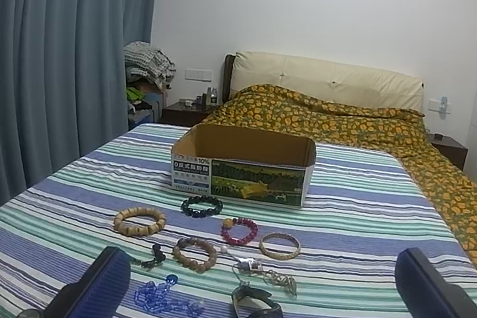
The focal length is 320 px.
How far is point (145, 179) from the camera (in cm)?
68.0
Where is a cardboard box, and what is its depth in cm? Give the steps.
Position in the image: (215, 160)
Edge pixels: (171, 157), (312, 171)
Size in the image = sqrt((312 - 171)**2 + (171 - 157)**2) = 142 px
Physical size ~ 27.9 cm
Distance from the camera = focal length * physical size / size in the image = 320 * 27.9 / 142 = 62.9 cm
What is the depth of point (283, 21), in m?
2.62
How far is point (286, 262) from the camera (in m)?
0.46
